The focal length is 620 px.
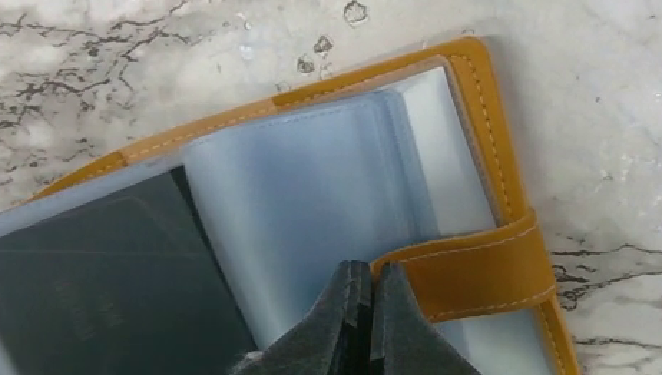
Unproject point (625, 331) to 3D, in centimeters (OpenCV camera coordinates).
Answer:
(7.6, 3.7, 15.1)

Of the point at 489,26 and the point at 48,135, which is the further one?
the point at 48,135

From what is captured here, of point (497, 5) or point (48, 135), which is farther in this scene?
point (48, 135)

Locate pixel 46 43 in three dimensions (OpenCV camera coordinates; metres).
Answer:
(-0.081, -0.041, 0.187)

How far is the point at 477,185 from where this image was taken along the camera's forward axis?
14.7cm

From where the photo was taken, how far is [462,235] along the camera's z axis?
14.9 cm

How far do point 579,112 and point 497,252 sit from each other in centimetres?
3.8

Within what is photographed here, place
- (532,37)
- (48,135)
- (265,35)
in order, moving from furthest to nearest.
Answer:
(48,135), (265,35), (532,37)

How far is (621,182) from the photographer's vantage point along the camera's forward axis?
0.141 metres

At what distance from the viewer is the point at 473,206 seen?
0.148 meters

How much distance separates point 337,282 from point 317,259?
30 mm

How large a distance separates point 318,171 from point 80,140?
0.269 feet

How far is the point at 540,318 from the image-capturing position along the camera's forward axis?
15.3 centimetres

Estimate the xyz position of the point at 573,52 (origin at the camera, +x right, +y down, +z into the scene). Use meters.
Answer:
(0.056, -0.031, 0.137)

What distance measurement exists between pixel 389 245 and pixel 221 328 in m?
0.047

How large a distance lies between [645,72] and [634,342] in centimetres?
6.9

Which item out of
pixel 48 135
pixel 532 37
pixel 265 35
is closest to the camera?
pixel 532 37

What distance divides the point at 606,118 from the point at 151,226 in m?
0.111

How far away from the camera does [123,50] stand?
0.179 m

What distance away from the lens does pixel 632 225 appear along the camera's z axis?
5.64 inches

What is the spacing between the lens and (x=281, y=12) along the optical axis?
159 mm

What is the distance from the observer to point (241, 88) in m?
0.170

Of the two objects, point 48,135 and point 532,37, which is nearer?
point 532,37
